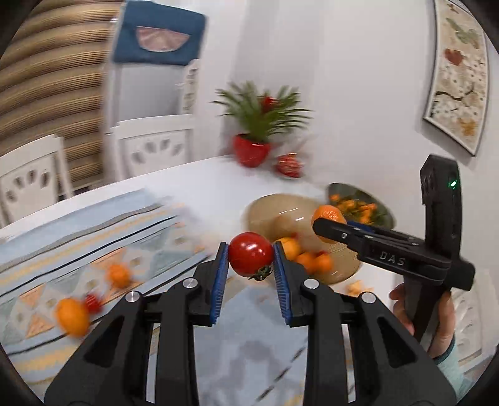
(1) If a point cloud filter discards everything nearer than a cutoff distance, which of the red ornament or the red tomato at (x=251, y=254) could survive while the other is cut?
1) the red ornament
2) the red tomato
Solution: 1
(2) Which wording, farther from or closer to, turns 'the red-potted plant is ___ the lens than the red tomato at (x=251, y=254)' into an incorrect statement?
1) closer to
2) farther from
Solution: 1
